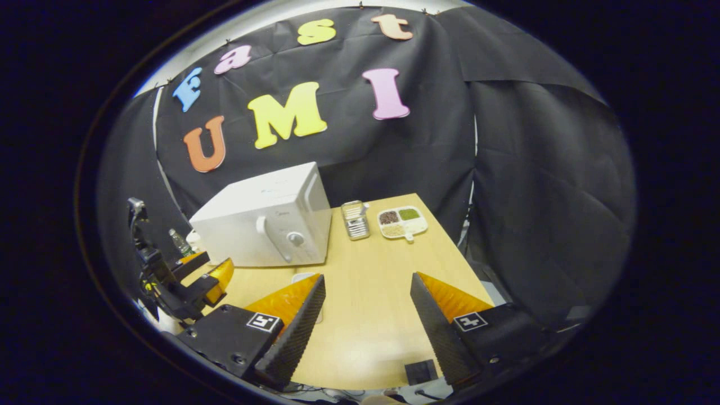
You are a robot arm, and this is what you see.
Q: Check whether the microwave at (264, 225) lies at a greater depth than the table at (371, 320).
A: yep
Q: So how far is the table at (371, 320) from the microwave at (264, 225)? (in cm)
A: approximately 34.9 cm
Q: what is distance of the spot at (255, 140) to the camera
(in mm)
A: approximately 715 mm
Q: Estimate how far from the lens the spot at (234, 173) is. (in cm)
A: approximately 76.3 cm
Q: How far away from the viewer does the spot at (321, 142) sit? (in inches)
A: approximately 30.0 in
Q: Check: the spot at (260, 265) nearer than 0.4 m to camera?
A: nope
